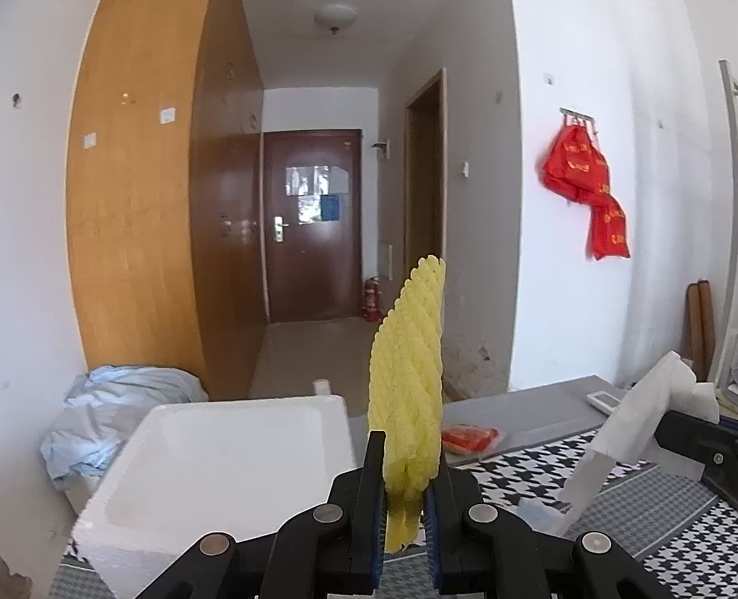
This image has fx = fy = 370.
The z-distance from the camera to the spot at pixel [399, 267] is 312 cm.
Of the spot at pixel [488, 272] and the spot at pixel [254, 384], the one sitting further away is the spot at pixel [254, 384].
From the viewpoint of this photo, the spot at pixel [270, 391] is 230 cm away.
